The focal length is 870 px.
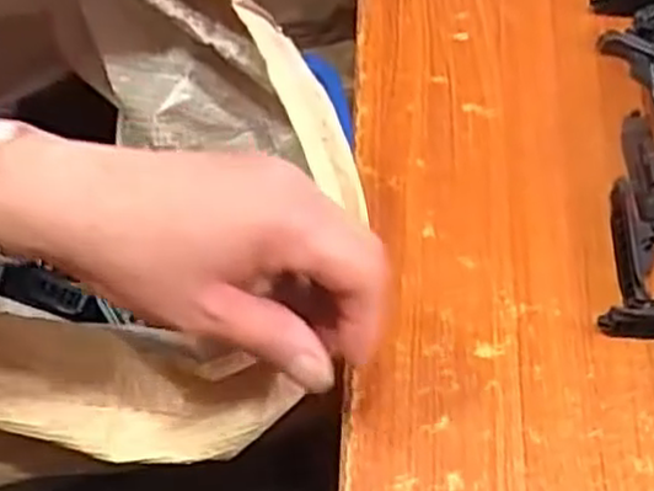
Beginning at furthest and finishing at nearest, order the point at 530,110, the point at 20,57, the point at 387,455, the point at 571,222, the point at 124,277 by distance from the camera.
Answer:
1. the point at 20,57
2. the point at 530,110
3. the point at 571,222
4. the point at 387,455
5. the point at 124,277

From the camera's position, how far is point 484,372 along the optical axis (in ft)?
1.425

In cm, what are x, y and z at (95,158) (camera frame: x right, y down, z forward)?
(-8.2, -3.0, 33.9)

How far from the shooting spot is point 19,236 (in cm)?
32.3

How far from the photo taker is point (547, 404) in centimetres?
42.2

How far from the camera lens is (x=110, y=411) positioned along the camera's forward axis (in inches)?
17.47

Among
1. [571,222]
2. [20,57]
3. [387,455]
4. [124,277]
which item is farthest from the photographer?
[20,57]

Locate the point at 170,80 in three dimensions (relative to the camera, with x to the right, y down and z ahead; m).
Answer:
(-0.077, -0.082, 0.477)

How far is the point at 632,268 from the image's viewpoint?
0.454m

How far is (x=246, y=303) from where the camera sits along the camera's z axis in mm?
338

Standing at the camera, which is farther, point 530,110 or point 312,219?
point 530,110

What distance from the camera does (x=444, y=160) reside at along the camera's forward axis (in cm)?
50.8

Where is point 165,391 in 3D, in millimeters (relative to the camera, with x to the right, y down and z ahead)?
(-81, 76, 455)

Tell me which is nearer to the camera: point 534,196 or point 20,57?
point 534,196

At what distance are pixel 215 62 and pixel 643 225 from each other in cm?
23.9

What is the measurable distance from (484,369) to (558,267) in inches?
2.86

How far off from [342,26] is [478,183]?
498mm

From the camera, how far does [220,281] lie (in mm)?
331

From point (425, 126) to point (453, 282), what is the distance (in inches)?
4.28

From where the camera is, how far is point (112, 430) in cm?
44.0

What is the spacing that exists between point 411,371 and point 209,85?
185 millimetres

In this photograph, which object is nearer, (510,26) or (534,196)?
(534,196)

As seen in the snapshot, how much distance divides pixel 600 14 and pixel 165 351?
1.107 feet
